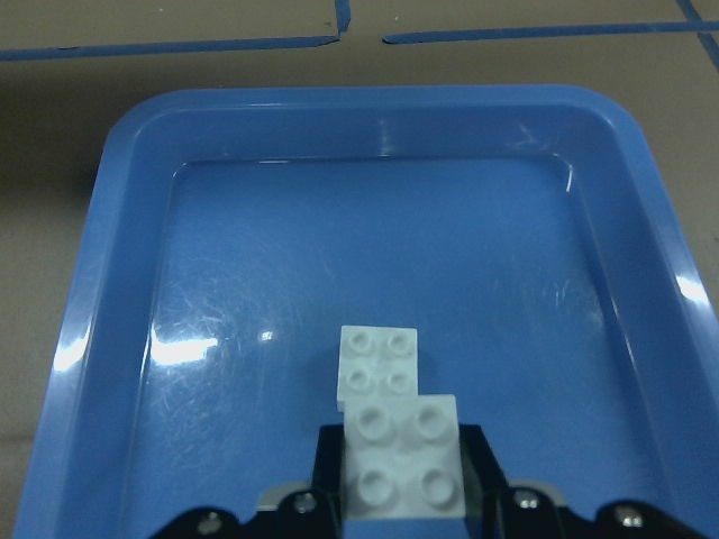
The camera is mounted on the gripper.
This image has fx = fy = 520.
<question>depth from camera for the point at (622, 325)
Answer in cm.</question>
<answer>about 24.1 cm</answer>
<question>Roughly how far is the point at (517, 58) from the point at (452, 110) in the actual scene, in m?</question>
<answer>about 0.097 m</answer>
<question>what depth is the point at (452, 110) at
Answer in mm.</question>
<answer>about 270 mm</answer>
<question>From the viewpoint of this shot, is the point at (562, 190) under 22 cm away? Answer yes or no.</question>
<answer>no</answer>
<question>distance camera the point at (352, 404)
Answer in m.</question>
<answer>about 0.146 m</answer>
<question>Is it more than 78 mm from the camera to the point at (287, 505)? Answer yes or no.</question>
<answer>yes</answer>
